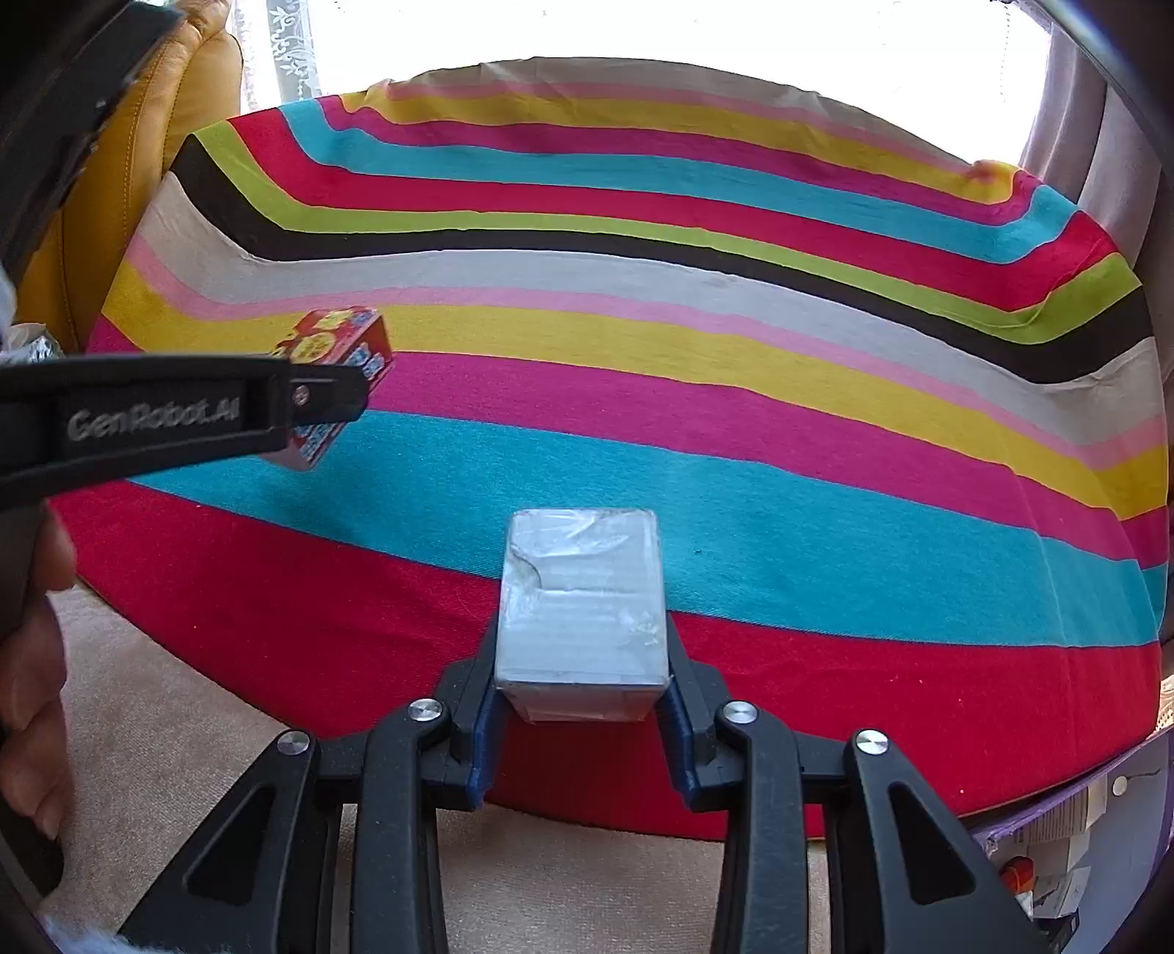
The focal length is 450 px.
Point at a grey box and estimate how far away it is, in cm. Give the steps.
Location: (580, 610)
Endpoints: (498, 615), (666, 615)
Size in pixels = 666 - 498 = 168 px
Actual size ≈ 3.3 cm
Distance from the camera = focal length * actual size / size in pixels = 450 * 3.3 / 168 = 8.8 cm
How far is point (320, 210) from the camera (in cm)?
31.4
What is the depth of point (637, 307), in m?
0.225
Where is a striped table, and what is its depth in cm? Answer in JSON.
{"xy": [734, 456], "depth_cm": 16.6}
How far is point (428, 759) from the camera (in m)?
0.069
